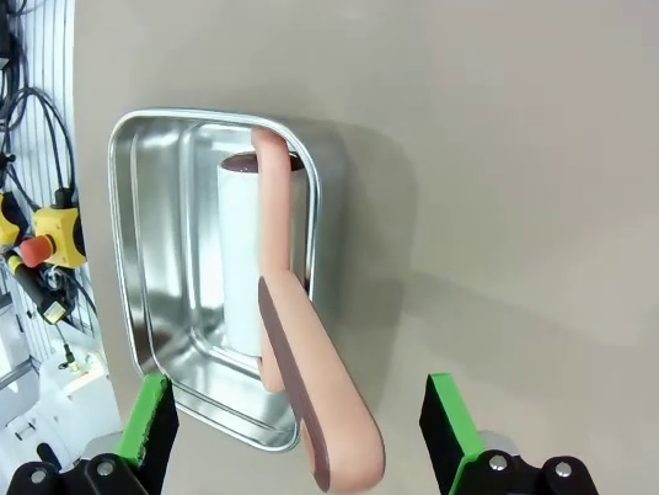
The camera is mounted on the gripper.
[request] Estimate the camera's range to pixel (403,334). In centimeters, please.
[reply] 24 cm from the camera.
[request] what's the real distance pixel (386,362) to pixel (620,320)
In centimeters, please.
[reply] My estimate is 13 cm.
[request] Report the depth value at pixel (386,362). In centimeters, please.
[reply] 26 cm from the camera.
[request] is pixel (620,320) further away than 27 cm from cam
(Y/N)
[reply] N
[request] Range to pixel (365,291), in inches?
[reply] 10 in.
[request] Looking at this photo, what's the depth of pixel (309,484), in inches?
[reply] It's roughly 13 in from the lens.
